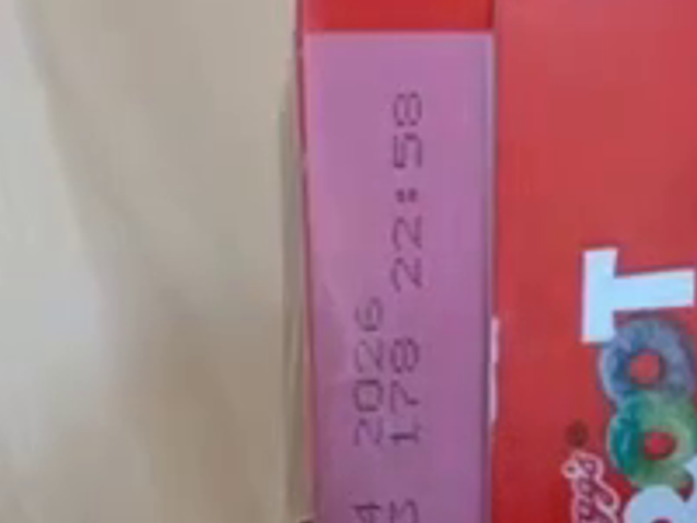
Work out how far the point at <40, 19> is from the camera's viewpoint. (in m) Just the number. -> 0.266
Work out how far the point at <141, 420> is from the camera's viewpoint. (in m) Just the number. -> 0.247
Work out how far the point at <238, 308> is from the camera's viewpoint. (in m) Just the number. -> 0.261
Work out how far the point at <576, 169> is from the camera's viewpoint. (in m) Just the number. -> 0.075
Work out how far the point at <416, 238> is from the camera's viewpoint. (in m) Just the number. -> 0.075
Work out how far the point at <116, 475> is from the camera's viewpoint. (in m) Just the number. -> 0.242
